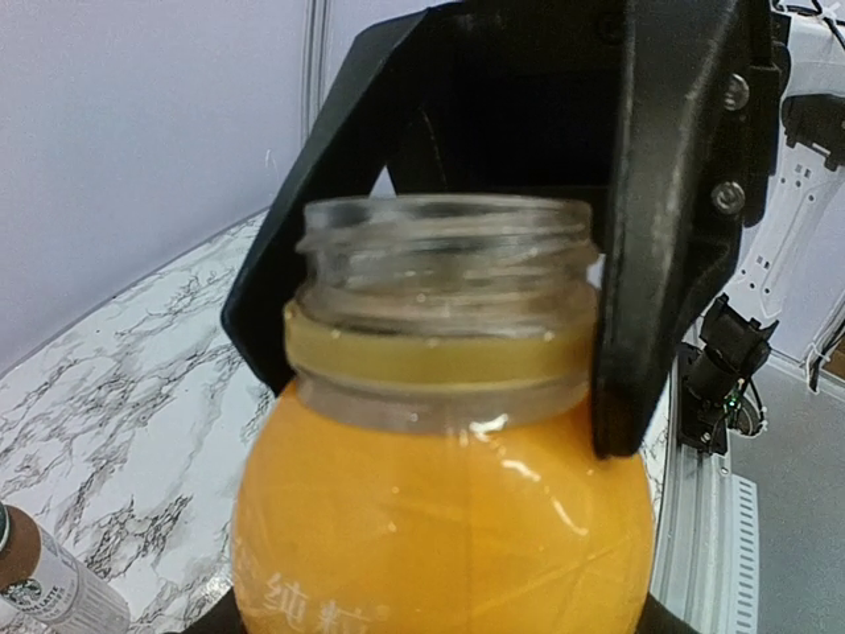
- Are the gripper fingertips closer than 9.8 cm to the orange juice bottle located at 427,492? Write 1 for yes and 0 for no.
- 1
